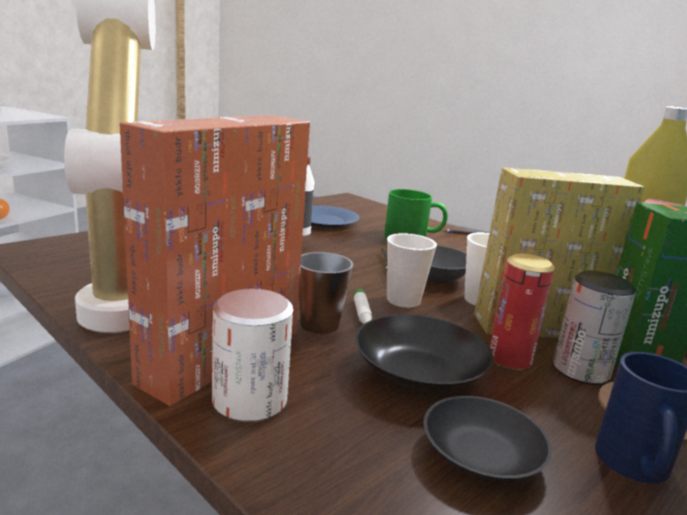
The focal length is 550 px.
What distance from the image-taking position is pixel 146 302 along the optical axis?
513 mm

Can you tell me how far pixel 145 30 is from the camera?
2.129 feet

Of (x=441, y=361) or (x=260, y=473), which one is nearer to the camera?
(x=260, y=473)

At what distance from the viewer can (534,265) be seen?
2.021 ft

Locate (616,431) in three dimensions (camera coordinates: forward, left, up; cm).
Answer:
(49.6, -24.9, -15.9)

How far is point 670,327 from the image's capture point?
65.6cm

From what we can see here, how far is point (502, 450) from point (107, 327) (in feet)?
1.512

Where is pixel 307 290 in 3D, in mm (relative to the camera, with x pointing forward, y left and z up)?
(677, 44, -40)

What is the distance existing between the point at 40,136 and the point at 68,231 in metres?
0.324

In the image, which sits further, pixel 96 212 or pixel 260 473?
pixel 96 212

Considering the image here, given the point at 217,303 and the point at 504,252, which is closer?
the point at 217,303

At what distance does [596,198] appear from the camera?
0.681 m

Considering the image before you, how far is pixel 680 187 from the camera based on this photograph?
76.4cm

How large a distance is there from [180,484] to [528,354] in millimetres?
1018

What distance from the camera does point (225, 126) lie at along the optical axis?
0.507 meters

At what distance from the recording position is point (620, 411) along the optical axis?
1.614ft

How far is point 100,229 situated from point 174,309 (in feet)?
0.625
